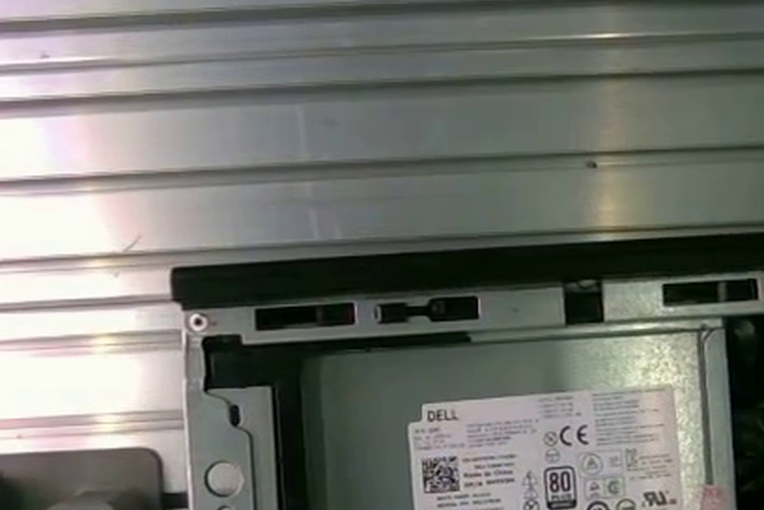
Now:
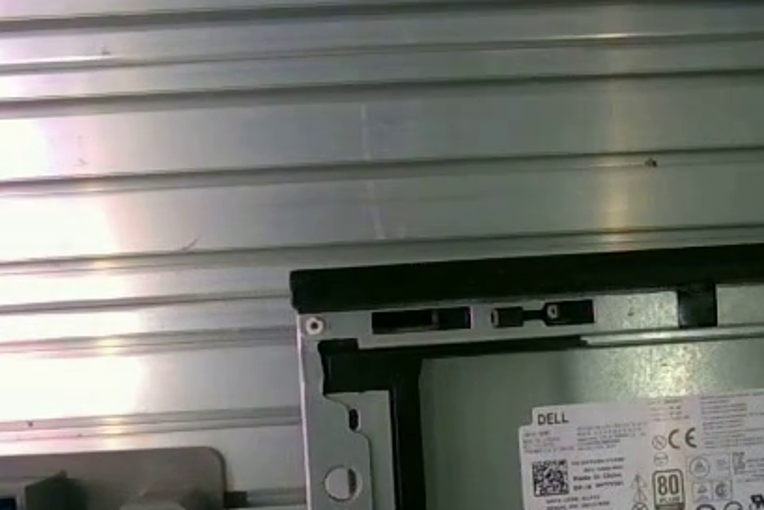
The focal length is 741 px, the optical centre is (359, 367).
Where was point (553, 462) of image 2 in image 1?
[443, 459]
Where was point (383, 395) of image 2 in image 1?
[265, 390]
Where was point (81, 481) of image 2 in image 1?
[18, 481]
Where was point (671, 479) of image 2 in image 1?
[563, 476]
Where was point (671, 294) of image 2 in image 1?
[557, 290]
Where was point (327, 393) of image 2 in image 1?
[209, 389]
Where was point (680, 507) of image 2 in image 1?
[572, 504]
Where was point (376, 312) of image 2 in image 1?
[260, 309]
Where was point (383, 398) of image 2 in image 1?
[265, 394]
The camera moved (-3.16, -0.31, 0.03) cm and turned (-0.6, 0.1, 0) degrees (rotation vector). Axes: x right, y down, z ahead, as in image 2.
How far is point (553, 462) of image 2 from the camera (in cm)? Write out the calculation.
Same point in image 1: (443, 459)
Lens distortion: small
Without the rotation = (443, 459) rotated by (0.6, -0.1, 0) degrees = (442, 451)
Shift in x = 442 − 553 = -111 px
Pixels from centre = 442 − 359 = 83 px
Depth = (focal length × move right − pixels from centre × move ahead) ÷ shift = (741 × (-3.16) − 83 × 0.03) ÷ (-111) = (-2341.56 − 2.49) ÷ (-111) = -2344.05 ÷ (-111) = 21.1 cm
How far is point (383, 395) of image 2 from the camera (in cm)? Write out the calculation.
Same point in image 1: (265, 390)
Lens distortion: small
Without the rotation = (265, 390) rotated by (0.6, -0.1, 0) degrees = (264, 382)
Shift in x = 264 − 383 = -119 px
Pixels from centre = 264 − 359 = -95 px
Depth = (focal length × move right − pixels from centre × move ahead) ÷ shift = (741 × (-3.16) − (-95) × 0.03) ÷ (-119) = (-2341.56 − (-2.85)) ÷ (-119) = -2338.71 ÷ (-119) = 19.7 cm
